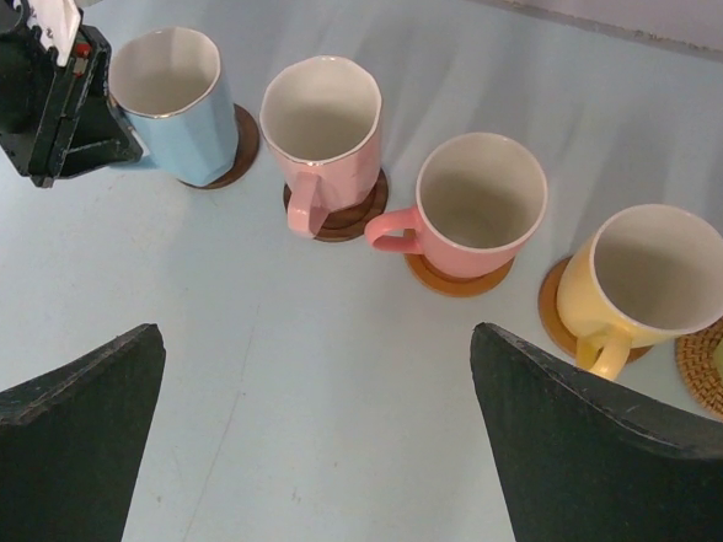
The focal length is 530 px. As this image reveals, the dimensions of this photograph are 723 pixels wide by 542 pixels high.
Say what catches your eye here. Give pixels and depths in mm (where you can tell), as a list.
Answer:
- salmon cup [474,202]: 414 mm
- orange-brown coaster [458,285]: 429 mm
- woven coaster [705,358]: 404 mm
- blue cup [175,98]
- yellow cup [653,277]: 375 mm
- pale pink cup [323,123]: 400 mm

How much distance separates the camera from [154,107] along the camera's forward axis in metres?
0.397

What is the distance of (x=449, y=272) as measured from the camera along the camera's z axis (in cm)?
39.9

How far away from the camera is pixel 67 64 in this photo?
27.5cm

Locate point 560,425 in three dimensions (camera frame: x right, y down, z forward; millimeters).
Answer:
(35, 28, 98)

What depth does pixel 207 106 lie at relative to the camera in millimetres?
366

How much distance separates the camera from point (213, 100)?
36.8cm

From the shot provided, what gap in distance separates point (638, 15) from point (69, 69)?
468 mm

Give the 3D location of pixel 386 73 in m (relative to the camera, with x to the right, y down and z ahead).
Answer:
(0.022, -0.185, 0.496)

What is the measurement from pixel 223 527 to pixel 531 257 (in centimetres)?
32.0

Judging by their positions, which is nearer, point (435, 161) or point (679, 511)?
point (679, 511)

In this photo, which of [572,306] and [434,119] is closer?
[572,306]

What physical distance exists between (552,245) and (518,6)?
0.241 m

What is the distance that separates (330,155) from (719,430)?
1.210 ft

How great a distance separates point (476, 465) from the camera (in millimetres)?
396

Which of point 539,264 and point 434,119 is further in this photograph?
point 434,119

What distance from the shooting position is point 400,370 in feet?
1.371

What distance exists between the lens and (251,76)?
0.502 m
